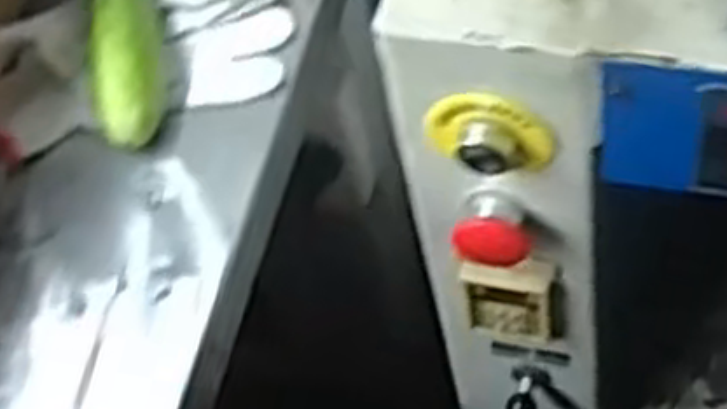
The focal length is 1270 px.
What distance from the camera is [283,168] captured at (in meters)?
0.755

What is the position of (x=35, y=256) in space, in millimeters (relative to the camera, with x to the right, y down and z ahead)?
(-174, 26, 715)

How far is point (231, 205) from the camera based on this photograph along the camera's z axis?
697 millimetres

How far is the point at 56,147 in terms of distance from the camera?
29.57 inches

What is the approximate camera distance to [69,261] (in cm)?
70.9

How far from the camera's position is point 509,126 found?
0.574 meters

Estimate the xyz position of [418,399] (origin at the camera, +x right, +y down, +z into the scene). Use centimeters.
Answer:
(4.6, 15.5, 103.6)

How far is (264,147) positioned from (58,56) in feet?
0.447

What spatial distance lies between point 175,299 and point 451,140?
0.611ft

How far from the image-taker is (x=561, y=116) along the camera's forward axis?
55.8cm

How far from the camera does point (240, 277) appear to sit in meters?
0.710

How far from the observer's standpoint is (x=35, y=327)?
69.3 centimetres

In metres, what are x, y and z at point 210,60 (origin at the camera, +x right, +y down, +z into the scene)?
(-0.090, -0.087, 0.770)

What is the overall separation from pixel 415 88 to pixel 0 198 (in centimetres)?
27.9

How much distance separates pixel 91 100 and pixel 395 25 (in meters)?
0.258

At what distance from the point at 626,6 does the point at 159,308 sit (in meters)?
0.300

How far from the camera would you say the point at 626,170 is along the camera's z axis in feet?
1.917
